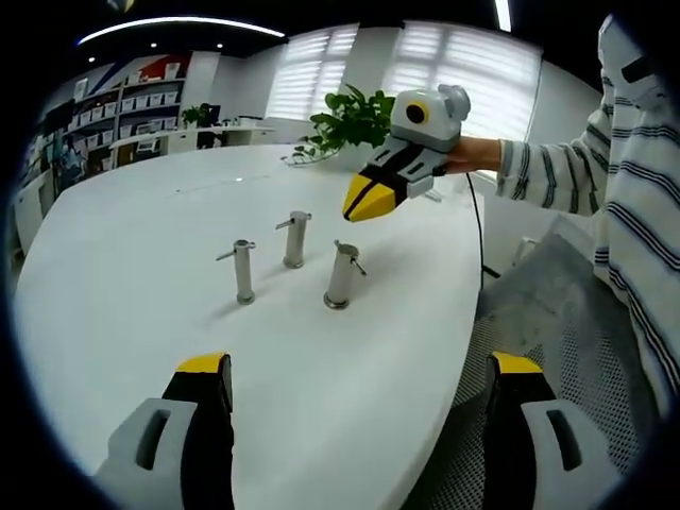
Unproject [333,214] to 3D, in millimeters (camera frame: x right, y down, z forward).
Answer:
(-43, -88, 428)

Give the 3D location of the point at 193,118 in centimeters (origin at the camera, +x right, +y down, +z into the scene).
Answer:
(-218.4, -191.4, 199.9)

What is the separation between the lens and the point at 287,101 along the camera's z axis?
297.6cm

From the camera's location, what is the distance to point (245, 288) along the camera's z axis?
0.624 ft

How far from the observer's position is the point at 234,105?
11.949ft

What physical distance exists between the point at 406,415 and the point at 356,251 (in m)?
0.148

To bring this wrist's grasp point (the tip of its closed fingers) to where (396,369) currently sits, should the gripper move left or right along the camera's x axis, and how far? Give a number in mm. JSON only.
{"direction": "right", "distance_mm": 33}

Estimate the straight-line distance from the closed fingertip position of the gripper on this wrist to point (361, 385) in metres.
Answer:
0.060

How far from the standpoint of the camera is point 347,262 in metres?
0.201

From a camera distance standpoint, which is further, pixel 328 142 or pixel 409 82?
pixel 409 82

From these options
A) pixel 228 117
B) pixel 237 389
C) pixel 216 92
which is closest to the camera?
pixel 237 389

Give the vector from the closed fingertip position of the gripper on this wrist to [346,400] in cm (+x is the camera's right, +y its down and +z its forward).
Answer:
(-1.0, 4.7, 3.0)

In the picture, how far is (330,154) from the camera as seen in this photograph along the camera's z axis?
821mm

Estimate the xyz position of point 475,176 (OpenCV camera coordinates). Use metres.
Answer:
(1.239, -0.854, 1.974)

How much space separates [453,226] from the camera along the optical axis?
583mm

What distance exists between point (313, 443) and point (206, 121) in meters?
3.738

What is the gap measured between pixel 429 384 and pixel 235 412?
159 millimetres

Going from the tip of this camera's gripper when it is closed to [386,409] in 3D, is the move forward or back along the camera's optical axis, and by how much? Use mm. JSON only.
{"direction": "forward", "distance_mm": 28}

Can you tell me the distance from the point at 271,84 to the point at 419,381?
4676mm

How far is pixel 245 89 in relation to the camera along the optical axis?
3349 millimetres

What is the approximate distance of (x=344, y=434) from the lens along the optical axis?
0.121m

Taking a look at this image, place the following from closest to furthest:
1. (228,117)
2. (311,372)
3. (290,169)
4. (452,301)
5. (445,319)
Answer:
(311,372)
(445,319)
(452,301)
(290,169)
(228,117)

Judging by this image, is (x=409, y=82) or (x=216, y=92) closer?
(x=409, y=82)

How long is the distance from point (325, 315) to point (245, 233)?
0.181 metres

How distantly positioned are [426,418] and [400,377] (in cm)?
4.4

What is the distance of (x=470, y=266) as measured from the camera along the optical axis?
0.393 metres
